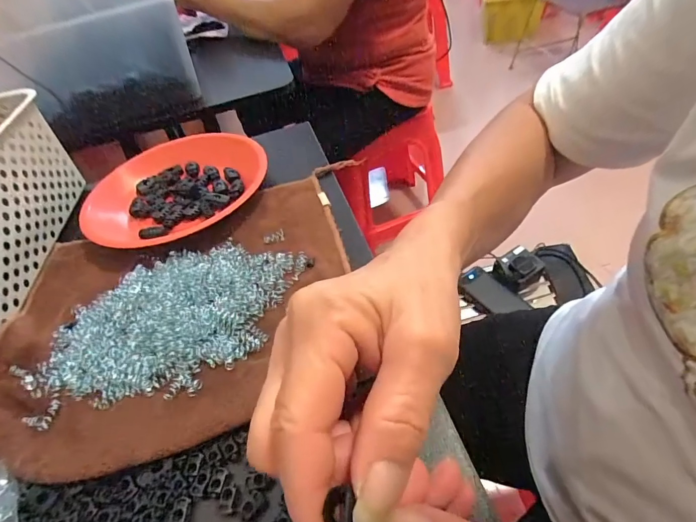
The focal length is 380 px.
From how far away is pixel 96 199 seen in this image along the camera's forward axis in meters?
0.38

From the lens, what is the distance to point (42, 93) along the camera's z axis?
535 mm

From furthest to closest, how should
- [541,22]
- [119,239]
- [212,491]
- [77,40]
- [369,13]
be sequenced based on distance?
[541,22], [369,13], [77,40], [119,239], [212,491]

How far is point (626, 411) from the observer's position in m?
0.27

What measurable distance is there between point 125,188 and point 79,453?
0.959 feet

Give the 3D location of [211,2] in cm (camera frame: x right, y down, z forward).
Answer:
(-29.4, -56.0, 81.7)

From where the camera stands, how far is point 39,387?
26.7 centimetres

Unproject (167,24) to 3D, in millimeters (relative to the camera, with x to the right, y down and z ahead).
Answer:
(-253, -332, 530)

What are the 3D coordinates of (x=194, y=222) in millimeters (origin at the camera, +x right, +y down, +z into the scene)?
(-156, -40, 385)

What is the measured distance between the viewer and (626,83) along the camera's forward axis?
0.772ft

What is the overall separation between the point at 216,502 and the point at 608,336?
11.98 inches

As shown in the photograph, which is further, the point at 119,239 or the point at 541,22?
the point at 541,22

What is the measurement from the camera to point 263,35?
2.528ft

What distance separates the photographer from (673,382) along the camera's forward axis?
0.827ft

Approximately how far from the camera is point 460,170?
26.7cm

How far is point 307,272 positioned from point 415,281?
0.18 m

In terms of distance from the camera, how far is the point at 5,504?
0.726 ft

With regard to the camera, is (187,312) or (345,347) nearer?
(345,347)

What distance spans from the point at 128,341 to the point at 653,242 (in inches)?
14.04

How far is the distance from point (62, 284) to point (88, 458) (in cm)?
19.7

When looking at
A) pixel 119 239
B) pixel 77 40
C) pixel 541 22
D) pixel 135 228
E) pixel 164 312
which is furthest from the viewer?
pixel 541 22

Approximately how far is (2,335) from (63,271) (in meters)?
0.07
